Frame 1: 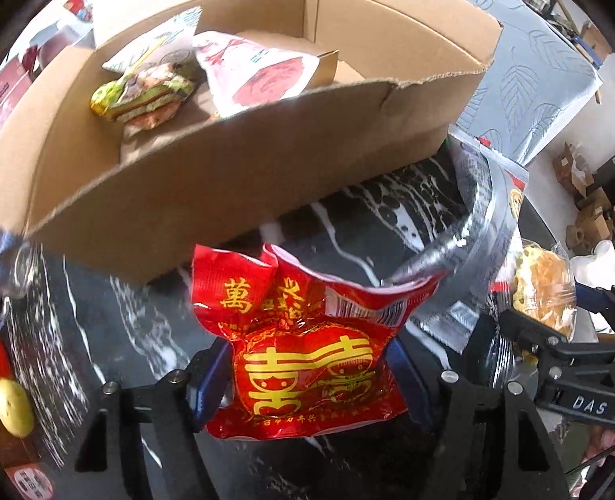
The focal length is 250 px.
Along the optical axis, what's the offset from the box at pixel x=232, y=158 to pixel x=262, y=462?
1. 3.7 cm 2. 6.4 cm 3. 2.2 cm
3.
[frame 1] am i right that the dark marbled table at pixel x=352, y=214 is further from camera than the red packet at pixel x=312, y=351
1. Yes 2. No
1.
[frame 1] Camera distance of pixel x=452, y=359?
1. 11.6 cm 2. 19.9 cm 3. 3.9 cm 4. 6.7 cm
1.
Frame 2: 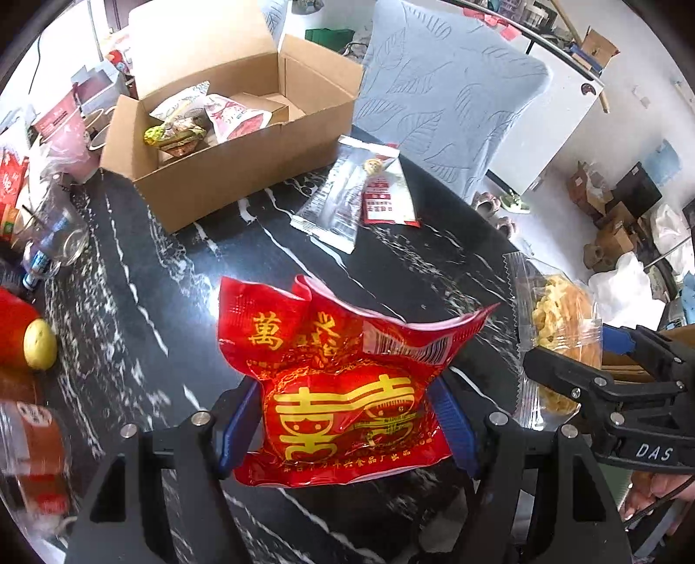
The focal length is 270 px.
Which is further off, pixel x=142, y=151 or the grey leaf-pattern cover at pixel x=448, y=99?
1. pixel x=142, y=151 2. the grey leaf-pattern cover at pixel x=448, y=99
2.
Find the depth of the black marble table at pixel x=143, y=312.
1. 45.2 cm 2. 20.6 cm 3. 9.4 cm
2.
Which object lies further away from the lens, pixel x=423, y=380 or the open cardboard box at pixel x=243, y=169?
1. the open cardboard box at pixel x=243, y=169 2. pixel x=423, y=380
1.
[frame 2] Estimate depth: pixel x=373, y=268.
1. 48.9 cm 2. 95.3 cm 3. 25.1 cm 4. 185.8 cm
3.
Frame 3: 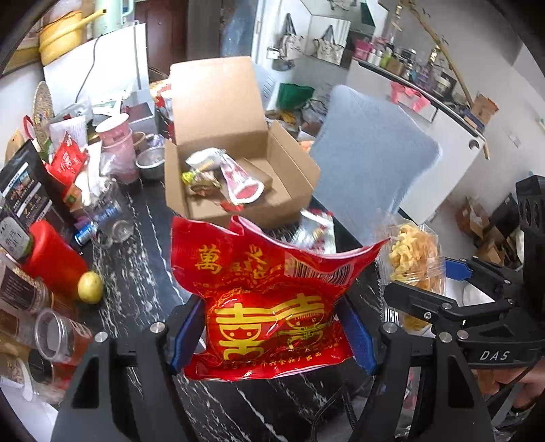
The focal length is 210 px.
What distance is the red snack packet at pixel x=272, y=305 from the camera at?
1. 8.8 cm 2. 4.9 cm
1.
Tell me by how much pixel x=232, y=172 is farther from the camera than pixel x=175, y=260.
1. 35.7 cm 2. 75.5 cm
1.
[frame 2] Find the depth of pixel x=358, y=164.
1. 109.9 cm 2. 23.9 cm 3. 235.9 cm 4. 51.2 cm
2.
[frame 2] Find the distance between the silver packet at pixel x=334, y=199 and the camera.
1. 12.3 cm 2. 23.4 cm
2.
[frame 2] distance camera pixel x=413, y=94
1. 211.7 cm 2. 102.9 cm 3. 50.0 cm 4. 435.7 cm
3.
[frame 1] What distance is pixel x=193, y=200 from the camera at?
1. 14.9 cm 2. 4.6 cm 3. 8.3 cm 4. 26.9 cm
3.
